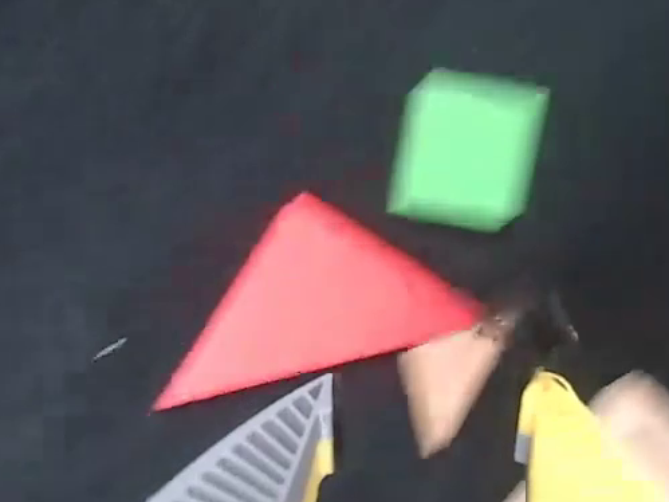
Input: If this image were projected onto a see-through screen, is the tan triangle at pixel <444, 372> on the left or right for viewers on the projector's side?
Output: Right.
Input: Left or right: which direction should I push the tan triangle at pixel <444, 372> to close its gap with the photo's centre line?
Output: Left.
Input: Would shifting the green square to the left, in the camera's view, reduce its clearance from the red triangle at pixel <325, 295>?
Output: Yes.
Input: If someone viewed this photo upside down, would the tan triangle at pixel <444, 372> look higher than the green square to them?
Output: Yes.
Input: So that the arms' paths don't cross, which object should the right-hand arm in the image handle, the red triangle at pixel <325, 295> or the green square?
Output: The green square.
